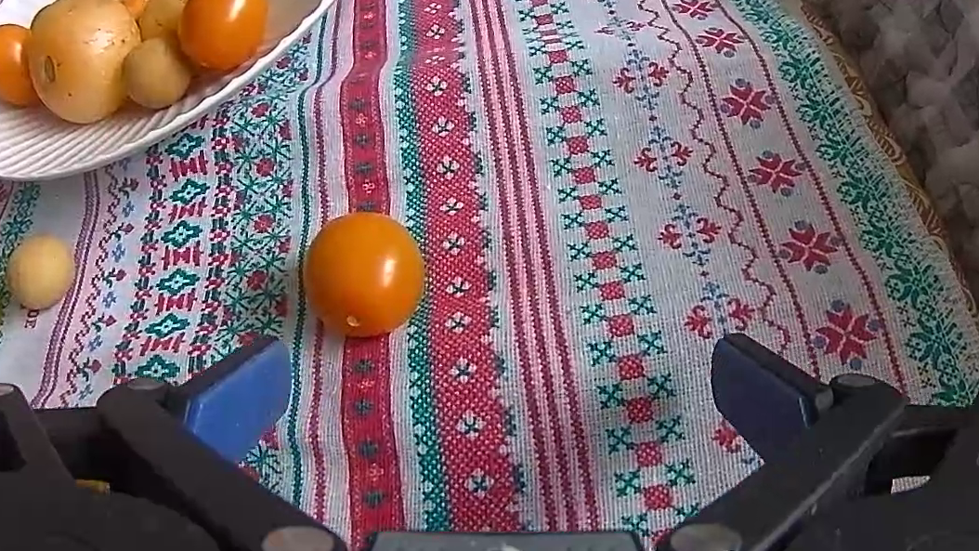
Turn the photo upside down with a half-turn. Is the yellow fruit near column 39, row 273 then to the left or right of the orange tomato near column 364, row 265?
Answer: right
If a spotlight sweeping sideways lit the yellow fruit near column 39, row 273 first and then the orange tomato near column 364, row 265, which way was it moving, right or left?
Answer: right
